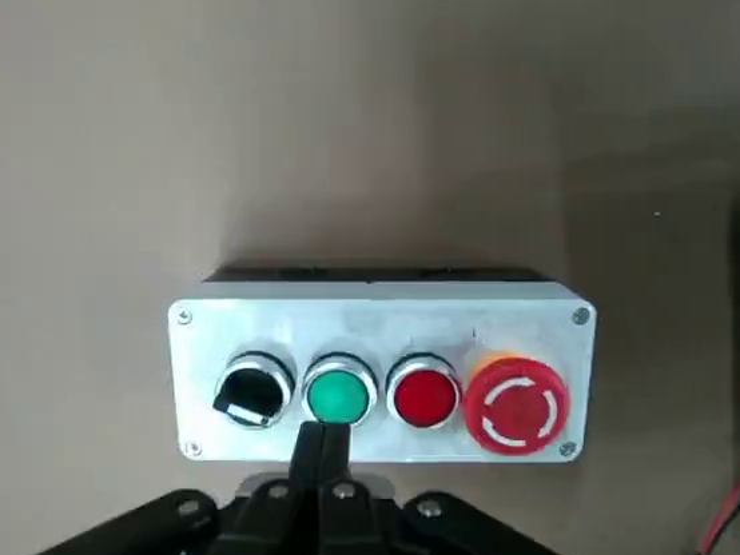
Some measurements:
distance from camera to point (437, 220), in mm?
about 263 mm
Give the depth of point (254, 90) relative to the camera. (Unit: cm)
about 24.9 cm
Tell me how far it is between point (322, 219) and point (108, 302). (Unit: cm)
about 12.2 cm
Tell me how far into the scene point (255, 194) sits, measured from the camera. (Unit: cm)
about 25.9 cm
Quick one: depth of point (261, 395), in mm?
about 195 mm
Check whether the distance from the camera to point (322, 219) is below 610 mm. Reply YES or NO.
YES
